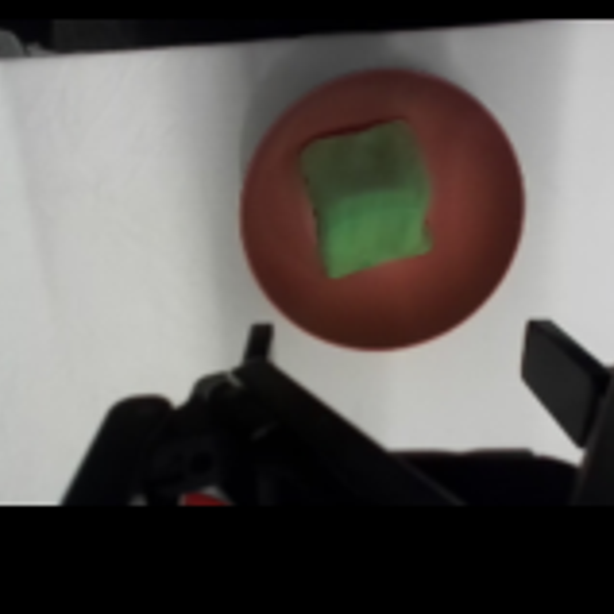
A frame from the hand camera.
The distance separating the pink bowl at pixel x=476, y=287 and the green triangle at pixel x=368, y=202 is roughly 9.2cm.
A straight line from the spot at x=357, y=245 to the spot at x=303, y=256 would be 4.3cm long.
Relative to the camera, the green triangle at pixel x=368, y=202 sits at a depth of 28.9cm.
The distance between the camera and the pink bowl at pixel x=476, y=287 comes out to 30.7cm.
Along the camera's viewing axis, the spot at x=345, y=268 is 32.5cm out.
The depth of the spot at x=303, y=256 is 33.1cm.
The distance of the spot at x=542, y=171 from the spot at x=55, y=129 is about 34.4cm.
From the spot at x=222, y=222 to the spot at x=229, y=117 it is 7.3cm.
